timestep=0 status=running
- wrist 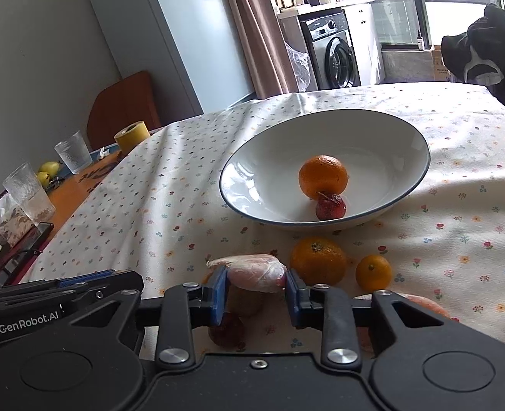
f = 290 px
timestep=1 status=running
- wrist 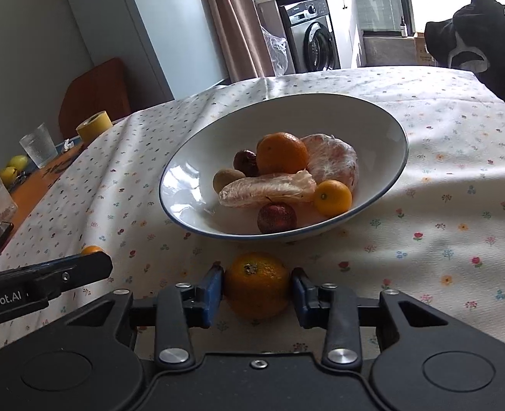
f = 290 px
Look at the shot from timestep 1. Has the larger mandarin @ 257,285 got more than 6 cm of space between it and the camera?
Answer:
yes
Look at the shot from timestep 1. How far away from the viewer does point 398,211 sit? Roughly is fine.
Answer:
19 cm
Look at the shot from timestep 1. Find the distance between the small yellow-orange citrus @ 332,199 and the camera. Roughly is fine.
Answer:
17 cm
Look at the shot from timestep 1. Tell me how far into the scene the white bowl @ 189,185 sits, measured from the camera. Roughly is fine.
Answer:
25 cm
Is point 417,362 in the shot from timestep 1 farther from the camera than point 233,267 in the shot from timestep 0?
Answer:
no
